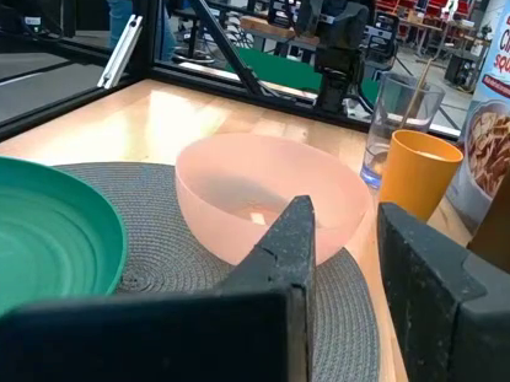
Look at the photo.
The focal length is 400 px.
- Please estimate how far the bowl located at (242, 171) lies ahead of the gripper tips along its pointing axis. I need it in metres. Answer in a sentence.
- The fingertips would draw level with the bowl located at (242, 171) after a forward move of 0.296 metres.
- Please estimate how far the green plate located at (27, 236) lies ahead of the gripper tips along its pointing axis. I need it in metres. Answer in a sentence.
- For the fingertips to be even with the green plate, the arm must advance 0.166 metres.
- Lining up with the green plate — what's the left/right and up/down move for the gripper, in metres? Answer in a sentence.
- In its own frame, the gripper should go toward the green plate by 0.231 metres to the left and 0.104 metres down.
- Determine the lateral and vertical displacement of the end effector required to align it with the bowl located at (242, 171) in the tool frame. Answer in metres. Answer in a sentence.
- Aligning the claw with the bowl located at (242, 171) in the end effector's frame takes 0.090 metres to the left and 0.103 metres down.
